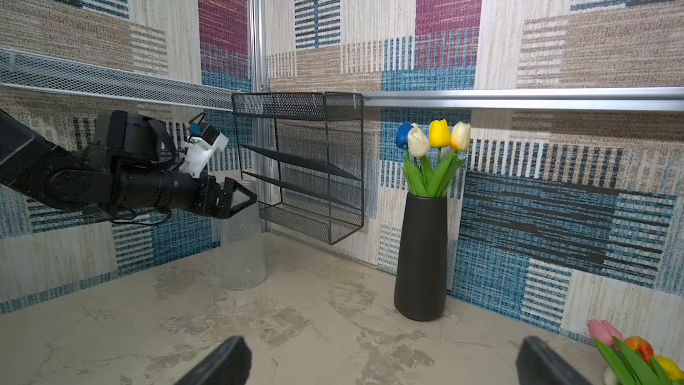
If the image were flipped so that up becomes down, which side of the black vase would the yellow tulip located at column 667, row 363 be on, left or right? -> right
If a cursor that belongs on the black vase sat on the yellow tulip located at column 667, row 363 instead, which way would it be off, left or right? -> right
